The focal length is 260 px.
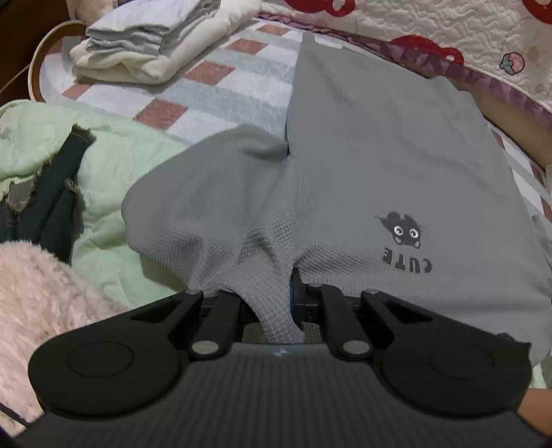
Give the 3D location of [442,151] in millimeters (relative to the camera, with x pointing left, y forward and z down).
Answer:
(-271, 358, -101)

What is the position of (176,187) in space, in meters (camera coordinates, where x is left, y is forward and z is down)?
(0.086, 0.204, -0.021)

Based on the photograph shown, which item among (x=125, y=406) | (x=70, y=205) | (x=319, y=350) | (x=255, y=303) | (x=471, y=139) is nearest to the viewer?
(x=125, y=406)

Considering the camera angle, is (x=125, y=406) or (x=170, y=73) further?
(x=170, y=73)

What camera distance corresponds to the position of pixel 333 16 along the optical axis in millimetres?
497

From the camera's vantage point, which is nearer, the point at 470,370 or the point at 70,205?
the point at 470,370

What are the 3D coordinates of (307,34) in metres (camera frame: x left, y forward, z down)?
(-0.066, 0.505, -0.423)

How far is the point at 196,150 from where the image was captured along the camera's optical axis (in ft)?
0.769

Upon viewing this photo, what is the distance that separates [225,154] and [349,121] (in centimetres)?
20.7

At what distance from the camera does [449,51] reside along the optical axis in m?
0.428

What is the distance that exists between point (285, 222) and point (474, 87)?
656 mm

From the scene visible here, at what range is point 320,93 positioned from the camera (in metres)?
0.371

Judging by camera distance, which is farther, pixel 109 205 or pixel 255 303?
pixel 109 205

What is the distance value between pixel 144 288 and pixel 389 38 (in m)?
0.697

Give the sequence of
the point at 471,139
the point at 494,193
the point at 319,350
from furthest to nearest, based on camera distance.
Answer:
the point at 471,139
the point at 494,193
the point at 319,350

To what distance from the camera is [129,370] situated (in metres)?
0.045

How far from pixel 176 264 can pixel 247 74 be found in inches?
13.76

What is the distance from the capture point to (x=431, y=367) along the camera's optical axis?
4.6 cm

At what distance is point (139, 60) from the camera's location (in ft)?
1.014

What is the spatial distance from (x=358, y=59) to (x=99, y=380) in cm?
60.6

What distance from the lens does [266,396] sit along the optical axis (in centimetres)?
4.4

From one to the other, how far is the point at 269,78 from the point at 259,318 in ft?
1.302

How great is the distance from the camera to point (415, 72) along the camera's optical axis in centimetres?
52.2
